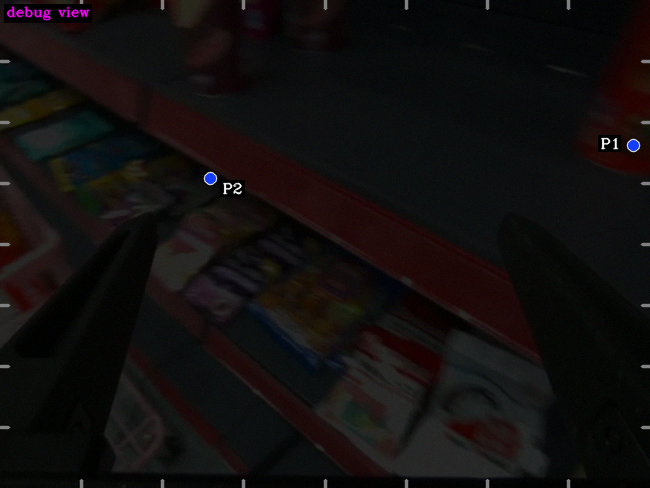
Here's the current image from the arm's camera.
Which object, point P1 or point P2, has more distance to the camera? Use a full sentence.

Comparing point P1 with point P2, the object at greater depth is point P2.

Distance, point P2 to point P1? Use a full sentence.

Between point P2 and point P1, the distance is 0.868 m.

